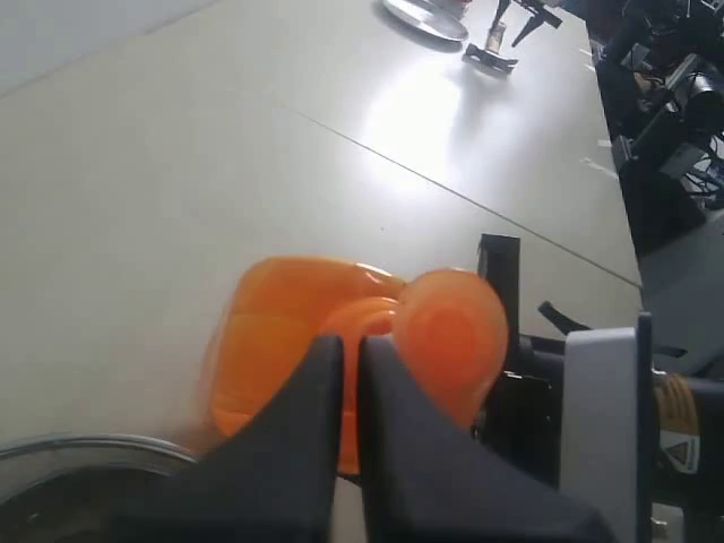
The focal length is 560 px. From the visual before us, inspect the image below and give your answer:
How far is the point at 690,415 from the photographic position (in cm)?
22.9

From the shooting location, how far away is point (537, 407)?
0.237 m

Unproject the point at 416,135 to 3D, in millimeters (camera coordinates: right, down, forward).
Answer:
(76, -146, 736)

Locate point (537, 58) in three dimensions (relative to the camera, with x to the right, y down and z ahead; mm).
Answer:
(359, -377, 1129)

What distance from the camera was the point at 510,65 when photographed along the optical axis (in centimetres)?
101.2

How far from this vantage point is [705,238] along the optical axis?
3.343ft

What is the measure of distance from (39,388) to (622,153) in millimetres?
862

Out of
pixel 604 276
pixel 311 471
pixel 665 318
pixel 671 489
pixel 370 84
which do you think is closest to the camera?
pixel 311 471

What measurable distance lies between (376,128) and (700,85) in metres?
0.472

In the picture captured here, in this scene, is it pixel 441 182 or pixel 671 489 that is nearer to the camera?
pixel 671 489

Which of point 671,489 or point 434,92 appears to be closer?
point 671,489

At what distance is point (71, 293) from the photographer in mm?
410

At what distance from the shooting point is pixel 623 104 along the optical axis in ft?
3.598

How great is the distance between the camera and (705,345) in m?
1.084

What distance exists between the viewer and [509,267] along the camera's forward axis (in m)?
0.290

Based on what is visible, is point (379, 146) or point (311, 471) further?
point (379, 146)

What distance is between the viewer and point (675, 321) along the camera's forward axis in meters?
1.093

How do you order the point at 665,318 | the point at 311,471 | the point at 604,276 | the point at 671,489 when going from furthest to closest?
the point at 665,318, the point at 604,276, the point at 671,489, the point at 311,471

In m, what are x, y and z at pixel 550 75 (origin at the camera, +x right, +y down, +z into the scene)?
(0.368, -0.328, 1.080)

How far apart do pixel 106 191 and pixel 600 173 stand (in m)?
0.686

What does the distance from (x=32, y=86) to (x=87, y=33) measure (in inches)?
2.92

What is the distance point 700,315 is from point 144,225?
3.371ft

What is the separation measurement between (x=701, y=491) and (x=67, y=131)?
1.795ft
